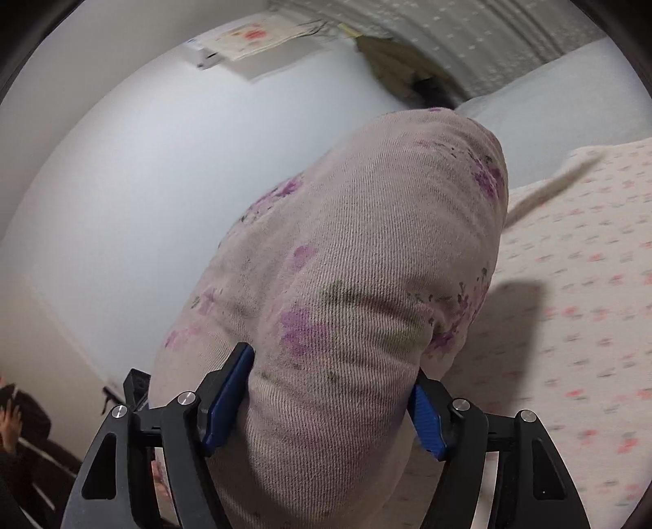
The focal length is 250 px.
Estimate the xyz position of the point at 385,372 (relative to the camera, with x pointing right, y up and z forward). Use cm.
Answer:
(2.2, -3.2, 8.9)

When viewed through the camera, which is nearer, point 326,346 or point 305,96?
point 326,346

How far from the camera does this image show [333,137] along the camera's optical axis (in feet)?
4.637

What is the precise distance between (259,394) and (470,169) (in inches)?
5.86

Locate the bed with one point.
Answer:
(591, 285)

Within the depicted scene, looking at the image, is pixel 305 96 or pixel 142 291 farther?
pixel 305 96

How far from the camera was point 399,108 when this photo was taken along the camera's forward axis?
63.43 inches

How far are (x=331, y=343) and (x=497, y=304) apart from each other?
0.874ft

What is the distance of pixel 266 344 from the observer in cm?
9.8

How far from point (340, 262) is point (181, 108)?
1692mm

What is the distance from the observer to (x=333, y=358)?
87 mm

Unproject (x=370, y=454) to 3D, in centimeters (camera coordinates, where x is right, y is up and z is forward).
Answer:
(1.7, -6.7, 8.4)

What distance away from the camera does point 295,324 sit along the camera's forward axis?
0.305ft

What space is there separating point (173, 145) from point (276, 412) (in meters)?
1.536

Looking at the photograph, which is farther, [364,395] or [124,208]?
[124,208]

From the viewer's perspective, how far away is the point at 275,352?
0.094 meters

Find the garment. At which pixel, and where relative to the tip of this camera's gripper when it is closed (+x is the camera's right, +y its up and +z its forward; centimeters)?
(346, 265), offset (0.6, 4.5, -3.6)

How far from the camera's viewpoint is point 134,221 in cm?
99.6

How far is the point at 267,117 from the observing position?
125.9 cm
